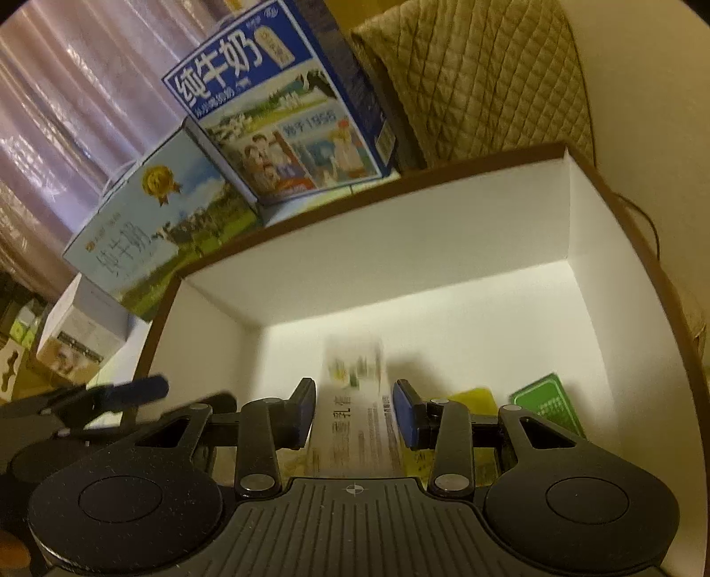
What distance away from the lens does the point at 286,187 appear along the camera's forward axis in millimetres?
469

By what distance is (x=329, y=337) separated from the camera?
311 mm

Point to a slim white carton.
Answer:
(355, 400)

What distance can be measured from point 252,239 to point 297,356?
12.3 centimetres

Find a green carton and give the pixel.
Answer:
(550, 404)

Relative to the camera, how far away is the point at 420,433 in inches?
3.68

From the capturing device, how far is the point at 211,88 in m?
0.330

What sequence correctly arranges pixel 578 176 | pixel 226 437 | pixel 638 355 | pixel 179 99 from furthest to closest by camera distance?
pixel 179 99, pixel 578 176, pixel 638 355, pixel 226 437

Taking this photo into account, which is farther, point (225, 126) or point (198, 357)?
point (225, 126)

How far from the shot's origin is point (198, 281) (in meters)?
0.291

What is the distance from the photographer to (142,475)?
51 mm

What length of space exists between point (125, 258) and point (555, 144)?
0.532m

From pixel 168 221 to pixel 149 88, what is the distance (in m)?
1.046

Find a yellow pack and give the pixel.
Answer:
(471, 397)

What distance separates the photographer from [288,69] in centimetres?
30.1

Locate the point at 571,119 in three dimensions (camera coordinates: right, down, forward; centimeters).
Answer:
(43.1, -37.3, 47.4)

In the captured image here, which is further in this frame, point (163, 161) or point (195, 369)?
point (163, 161)

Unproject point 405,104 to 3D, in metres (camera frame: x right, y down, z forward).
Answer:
(0.077, -0.304, 0.428)

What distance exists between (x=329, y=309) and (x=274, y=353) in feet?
0.246

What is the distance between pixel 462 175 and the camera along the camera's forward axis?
0.627ft
